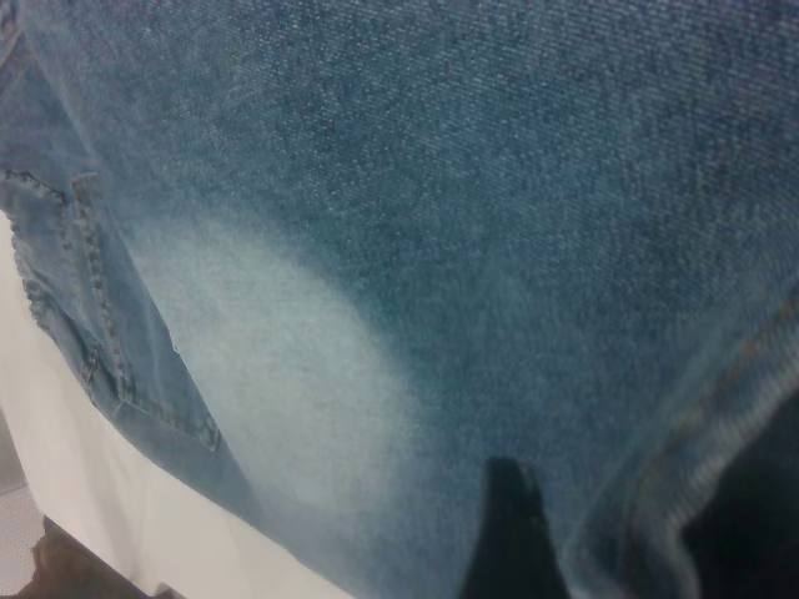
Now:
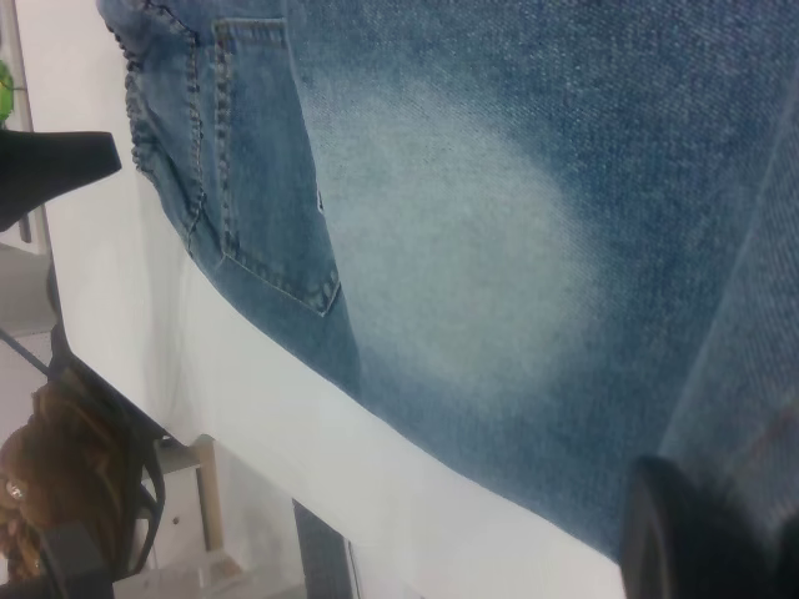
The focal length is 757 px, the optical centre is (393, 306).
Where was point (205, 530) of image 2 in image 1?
out of view
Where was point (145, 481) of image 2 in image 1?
out of view
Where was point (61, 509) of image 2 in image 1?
out of view
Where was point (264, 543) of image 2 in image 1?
out of view
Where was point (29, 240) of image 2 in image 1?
out of view
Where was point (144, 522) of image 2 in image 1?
out of view
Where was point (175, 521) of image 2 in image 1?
out of view
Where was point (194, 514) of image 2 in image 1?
out of view
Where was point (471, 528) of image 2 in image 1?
out of view
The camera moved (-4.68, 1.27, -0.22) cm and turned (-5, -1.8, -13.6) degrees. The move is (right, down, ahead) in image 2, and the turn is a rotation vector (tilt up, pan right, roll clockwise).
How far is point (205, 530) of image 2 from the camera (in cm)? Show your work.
Same point in image 1: out of view, so can't triangulate
Depth: about 311.9 cm
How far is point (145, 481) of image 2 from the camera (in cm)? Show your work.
Same point in image 1: out of view, so can't triangulate
Depth: about 203.3 cm
